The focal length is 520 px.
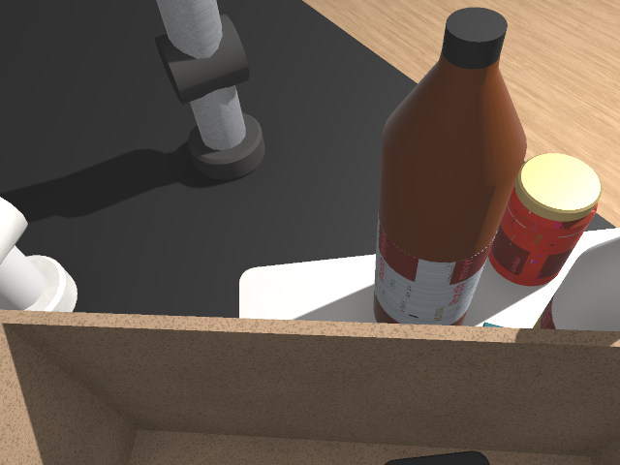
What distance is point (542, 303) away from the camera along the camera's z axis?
0.507 meters

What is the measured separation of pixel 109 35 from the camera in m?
0.832

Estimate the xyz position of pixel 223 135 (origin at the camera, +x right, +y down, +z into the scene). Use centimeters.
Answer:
(-9.9, -11.1, 59.5)

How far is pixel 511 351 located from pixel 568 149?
1.581 m

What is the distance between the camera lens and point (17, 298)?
1.616 feet

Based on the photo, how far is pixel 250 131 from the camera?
62.9 centimetres

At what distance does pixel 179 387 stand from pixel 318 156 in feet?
1.197

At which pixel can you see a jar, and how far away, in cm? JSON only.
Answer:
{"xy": [544, 218], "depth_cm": 43.6}

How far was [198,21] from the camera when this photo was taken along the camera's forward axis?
47.7 cm

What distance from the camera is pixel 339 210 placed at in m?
0.592

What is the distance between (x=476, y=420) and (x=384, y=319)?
0.437ft

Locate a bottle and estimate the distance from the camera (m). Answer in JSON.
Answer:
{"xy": [446, 177], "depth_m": 0.298}

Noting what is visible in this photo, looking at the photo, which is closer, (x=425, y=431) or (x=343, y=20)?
(x=425, y=431)

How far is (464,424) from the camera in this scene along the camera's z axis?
0.378 meters

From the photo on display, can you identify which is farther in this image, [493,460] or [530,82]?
[530,82]

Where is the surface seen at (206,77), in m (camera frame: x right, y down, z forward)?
(-0.103, -0.155, 0.520)

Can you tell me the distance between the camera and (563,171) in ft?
1.456

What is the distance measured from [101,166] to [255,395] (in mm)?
428

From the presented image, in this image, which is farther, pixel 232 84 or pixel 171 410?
pixel 232 84
